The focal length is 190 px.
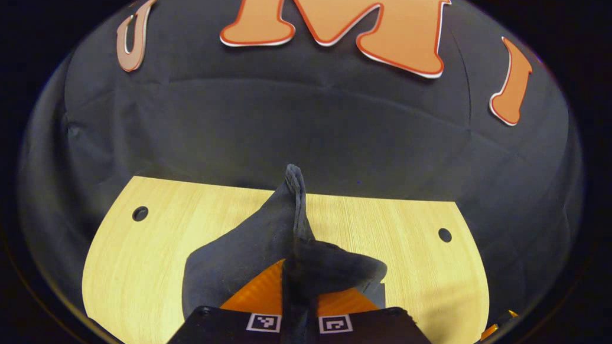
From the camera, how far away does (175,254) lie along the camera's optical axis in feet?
0.994

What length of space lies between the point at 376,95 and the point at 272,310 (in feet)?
1.246

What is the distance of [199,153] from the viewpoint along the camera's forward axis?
1.386 feet

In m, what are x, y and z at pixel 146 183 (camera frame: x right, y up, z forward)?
(-0.518, -0.029, 0.451)

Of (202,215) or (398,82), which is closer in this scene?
(398,82)

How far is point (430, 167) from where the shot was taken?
428 millimetres

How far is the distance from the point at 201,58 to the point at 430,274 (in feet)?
2.395

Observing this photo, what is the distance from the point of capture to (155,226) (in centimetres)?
34.3

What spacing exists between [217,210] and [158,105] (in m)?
0.336

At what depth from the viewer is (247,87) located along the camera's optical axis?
12.22 inches

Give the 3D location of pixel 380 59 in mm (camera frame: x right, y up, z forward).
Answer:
(131, 228, 260)

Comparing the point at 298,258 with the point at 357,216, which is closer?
the point at 298,258

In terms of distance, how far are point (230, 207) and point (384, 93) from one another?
447 millimetres

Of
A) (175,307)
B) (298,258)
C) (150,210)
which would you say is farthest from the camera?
(150,210)

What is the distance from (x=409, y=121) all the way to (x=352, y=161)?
0.170 m

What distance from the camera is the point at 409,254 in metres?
0.373

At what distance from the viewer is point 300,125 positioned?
1.218ft

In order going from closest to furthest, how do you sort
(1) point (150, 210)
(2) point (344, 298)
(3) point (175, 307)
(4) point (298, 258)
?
(2) point (344, 298), (4) point (298, 258), (3) point (175, 307), (1) point (150, 210)

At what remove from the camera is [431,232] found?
1.400 ft

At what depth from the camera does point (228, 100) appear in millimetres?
328

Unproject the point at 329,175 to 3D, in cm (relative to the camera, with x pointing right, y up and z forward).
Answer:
(5.8, -1.0, 46.6)

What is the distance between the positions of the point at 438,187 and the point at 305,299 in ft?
1.872

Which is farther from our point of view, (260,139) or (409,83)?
(260,139)
